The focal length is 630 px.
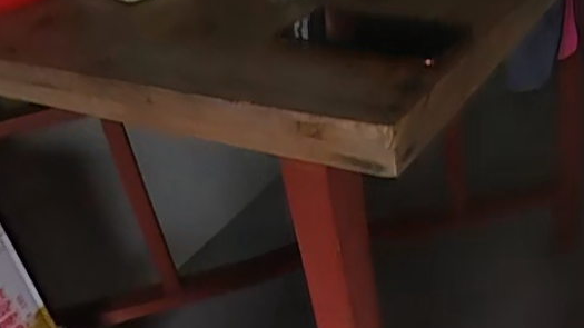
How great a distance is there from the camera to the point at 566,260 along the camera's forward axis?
1563mm

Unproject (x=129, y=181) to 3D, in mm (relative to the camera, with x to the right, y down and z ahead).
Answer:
(-294, 32, 1177)

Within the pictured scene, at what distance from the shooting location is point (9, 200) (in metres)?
1.32

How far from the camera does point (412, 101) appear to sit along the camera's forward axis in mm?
443

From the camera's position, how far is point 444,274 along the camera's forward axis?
1.49 meters

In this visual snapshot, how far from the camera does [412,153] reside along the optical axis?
453mm

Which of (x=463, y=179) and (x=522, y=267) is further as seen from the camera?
(x=522, y=267)

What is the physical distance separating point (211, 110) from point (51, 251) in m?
1.03

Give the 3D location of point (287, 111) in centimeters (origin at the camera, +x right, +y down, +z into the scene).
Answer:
(-0.3, -3.8, 45.5)

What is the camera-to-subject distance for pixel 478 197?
140.2 centimetres

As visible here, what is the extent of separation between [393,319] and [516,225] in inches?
14.85

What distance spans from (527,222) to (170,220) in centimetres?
87.0

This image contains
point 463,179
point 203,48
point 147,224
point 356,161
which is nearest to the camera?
point 356,161

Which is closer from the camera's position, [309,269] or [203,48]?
[203,48]

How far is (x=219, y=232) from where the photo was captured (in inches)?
60.61

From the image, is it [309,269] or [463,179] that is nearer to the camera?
[309,269]

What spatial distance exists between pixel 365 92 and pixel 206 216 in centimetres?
112.8

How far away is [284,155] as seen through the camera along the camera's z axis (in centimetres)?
51.3

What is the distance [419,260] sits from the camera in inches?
57.56

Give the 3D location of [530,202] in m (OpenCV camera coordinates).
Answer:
(0.569, 0.094, 1.458)

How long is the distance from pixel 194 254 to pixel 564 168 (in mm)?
924

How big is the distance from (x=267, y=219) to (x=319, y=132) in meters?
1.06

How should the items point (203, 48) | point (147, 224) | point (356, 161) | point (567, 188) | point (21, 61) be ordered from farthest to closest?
1. point (567, 188)
2. point (147, 224)
3. point (21, 61)
4. point (203, 48)
5. point (356, 161)
